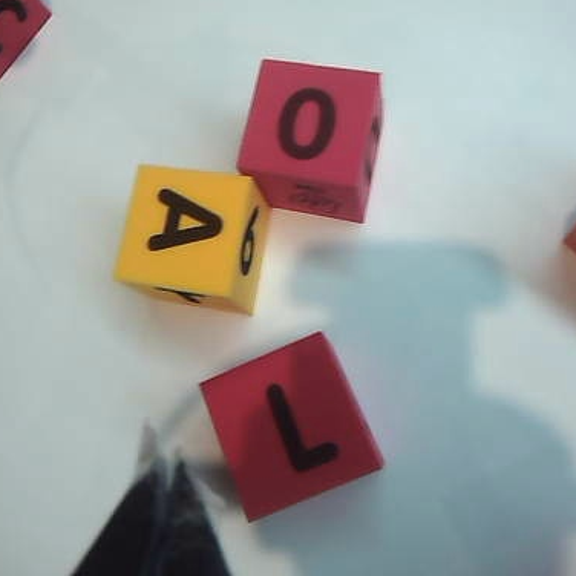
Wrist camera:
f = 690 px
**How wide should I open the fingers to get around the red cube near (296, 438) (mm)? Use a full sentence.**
The real-world width of the red cube near (296, 438) is close to 51 millimeters.

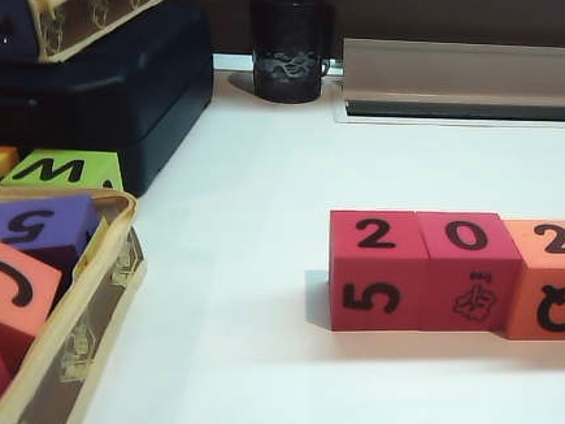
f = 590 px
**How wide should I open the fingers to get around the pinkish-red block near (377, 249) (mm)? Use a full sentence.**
The real-world width of the pinkish-red block near (377, 249) is close to 50 millimeters.

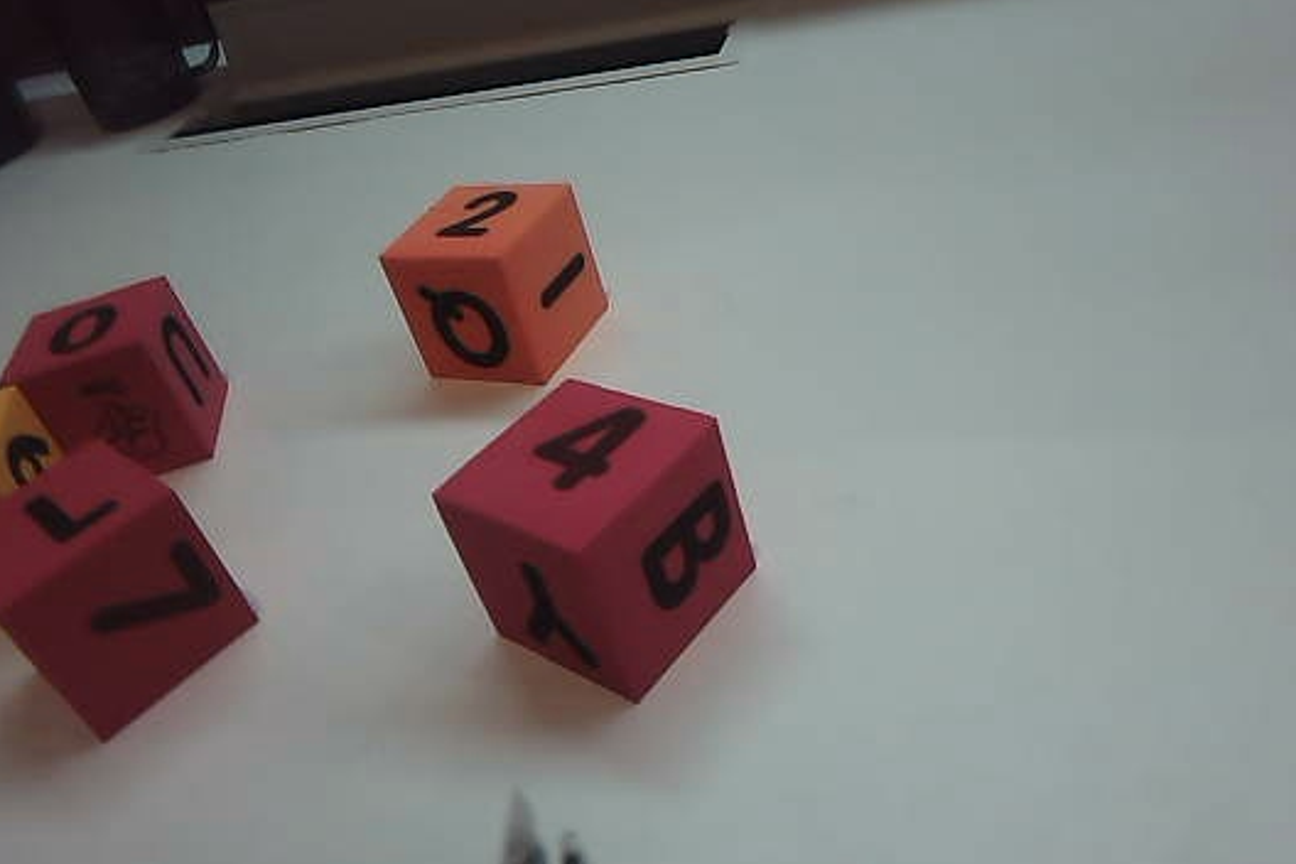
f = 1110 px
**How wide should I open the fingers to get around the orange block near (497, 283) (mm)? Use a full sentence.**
The real-world width of the orange block near (497, 283) is close to 69 millimeters.

